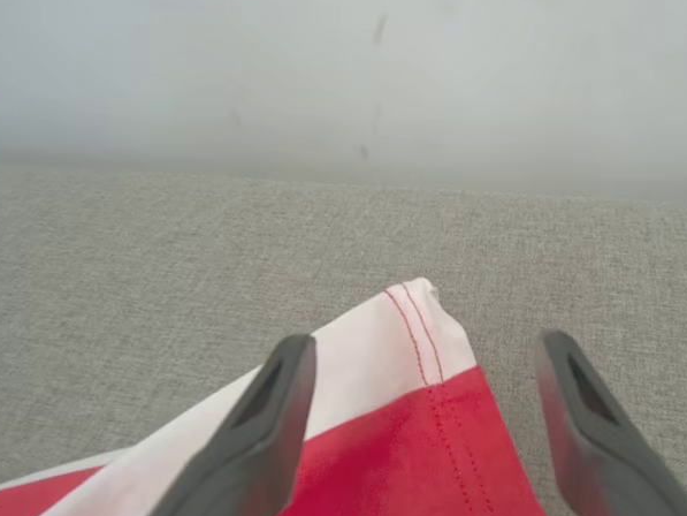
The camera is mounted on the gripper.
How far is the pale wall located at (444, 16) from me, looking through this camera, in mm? 324 millimetres.
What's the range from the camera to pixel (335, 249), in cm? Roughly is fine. 23 centimetres.
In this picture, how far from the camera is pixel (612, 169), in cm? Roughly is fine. 35 centimetres.
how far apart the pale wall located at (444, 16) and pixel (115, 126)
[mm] 269 millimetres.
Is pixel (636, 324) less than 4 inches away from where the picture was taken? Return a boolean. False
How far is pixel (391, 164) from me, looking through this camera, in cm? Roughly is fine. 41 centimetres.
